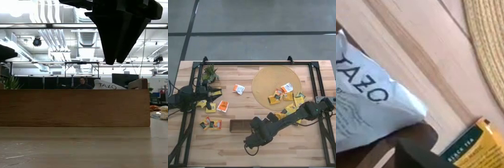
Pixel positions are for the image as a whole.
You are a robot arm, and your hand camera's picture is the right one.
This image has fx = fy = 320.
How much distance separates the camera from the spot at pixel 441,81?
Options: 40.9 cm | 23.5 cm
23.5 cm
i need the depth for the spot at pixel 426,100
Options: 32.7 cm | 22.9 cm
22.9 cm
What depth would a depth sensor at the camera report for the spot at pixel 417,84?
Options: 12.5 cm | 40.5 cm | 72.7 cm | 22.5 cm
22.5 cm
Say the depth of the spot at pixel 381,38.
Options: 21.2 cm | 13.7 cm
21.2 cm
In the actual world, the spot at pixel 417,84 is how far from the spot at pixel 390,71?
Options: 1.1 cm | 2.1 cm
2.1 cm
